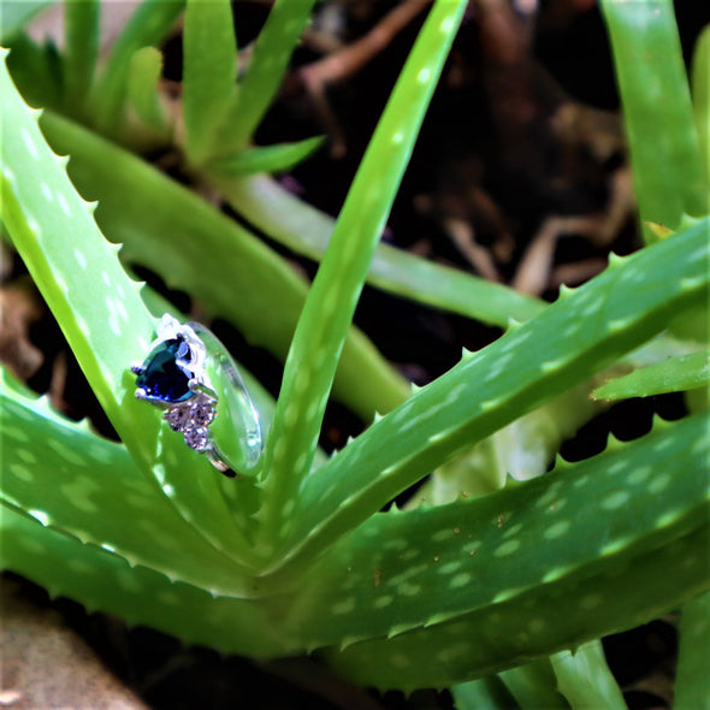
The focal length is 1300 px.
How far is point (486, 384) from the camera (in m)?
0.144
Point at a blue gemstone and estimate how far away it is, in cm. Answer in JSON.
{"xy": [165, 373], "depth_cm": 15.1}
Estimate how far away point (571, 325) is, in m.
0.141
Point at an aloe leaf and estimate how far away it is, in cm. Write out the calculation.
Pixel: (212, 260)
Endpoints: (42, 126), (396, 404)
Span in the image = √((396 - 42)² + (404 - 126)²) = 450 px
Physical span ≈ 7.8 cm
Depth = focal length × physical span / span in the image = 1300 × 7.8 / 450 = 22.5 cm
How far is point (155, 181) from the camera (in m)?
0.223
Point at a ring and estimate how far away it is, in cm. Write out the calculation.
Pixel: (199, 394)
Endpoints: (158, 323), (250, 468)
Span in the image = √((250 - 158)² + (468 - 323)²) = 172 px
Physical span ≈ 2.0 cm
Depth = focal length × physical span / span in the image = 1300 × 2.0 / 172 = 15.1 cm
